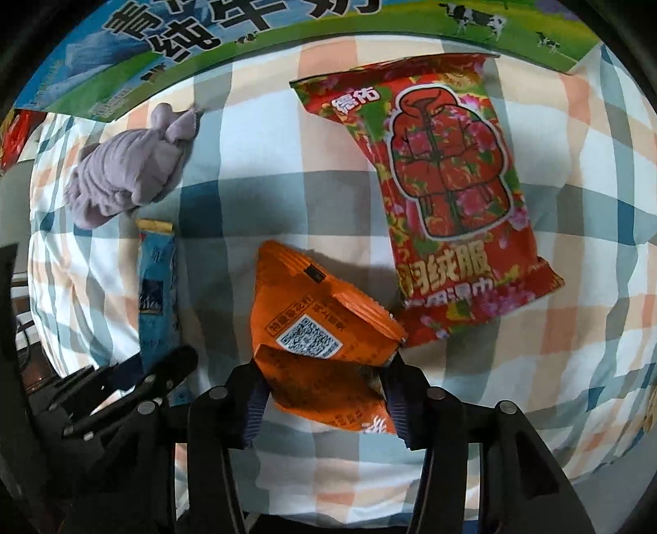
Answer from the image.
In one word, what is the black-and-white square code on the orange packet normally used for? Scanning
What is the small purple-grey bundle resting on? The purple-grey bundle is resting on the checked cloth.
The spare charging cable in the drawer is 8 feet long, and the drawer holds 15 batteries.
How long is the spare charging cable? The spare charging cable is 8 feet long.
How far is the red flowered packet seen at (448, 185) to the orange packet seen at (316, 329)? Looks like 72mm.
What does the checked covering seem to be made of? Woven fabric
